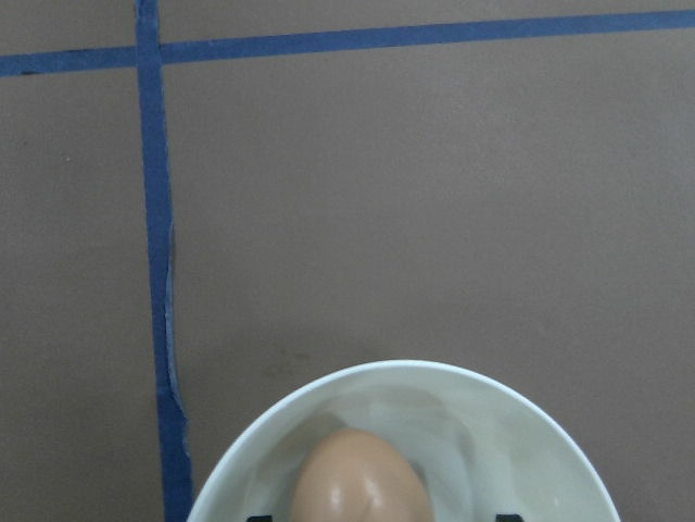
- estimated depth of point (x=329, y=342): 19 cm
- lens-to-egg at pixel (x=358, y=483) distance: 15 cm
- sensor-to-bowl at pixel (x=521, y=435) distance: 16 cm
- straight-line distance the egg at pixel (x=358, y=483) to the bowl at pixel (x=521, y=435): 6 cm
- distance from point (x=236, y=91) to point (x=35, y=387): 14 cm
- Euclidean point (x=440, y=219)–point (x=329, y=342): 7 cm
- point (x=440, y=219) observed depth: 21 cm
